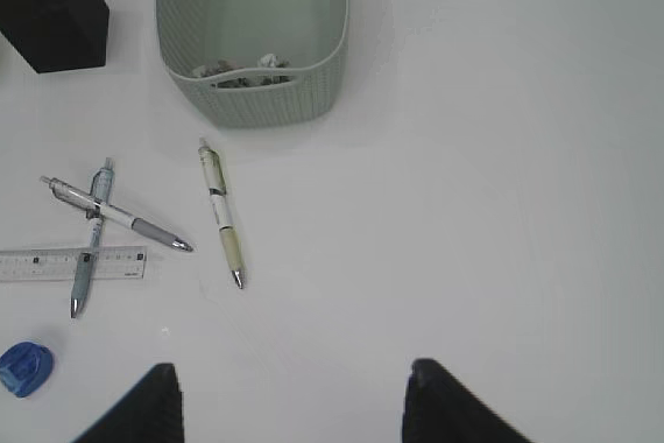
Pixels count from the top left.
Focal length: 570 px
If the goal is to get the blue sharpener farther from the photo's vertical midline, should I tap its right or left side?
Right
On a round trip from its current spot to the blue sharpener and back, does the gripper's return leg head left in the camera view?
No
